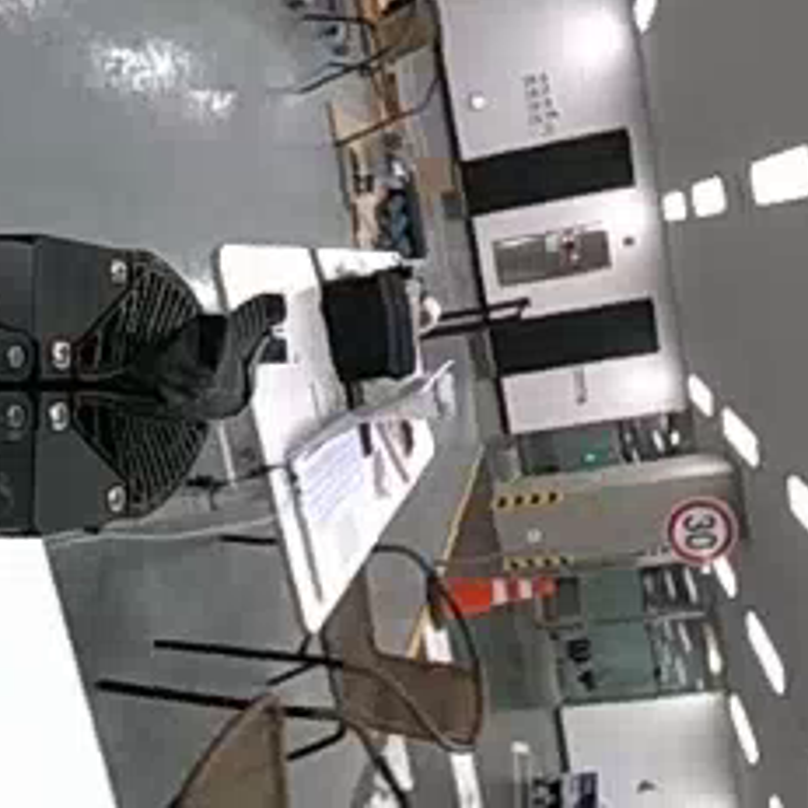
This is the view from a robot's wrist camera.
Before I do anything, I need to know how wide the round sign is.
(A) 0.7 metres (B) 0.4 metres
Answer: B
